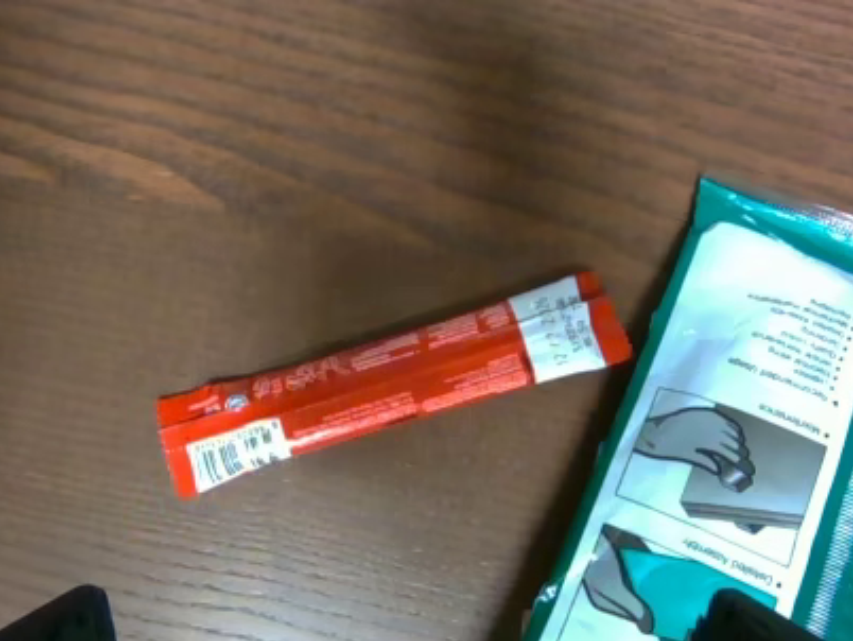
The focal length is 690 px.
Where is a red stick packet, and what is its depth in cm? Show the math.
Pixel: (240, 423)
Opposite edges: (164, 451), (613, 310)
Size in the image = √((613 - 164)² + (451 - 310)²) = 471 px
Physical size ≈ 15.7 cm
Distance = focal length × physical size / size in the image = 690 × 15.7 / 471 = 23.0 cm
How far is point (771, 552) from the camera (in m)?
0.196
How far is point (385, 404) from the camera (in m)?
0.225
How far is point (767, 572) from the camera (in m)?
0.195
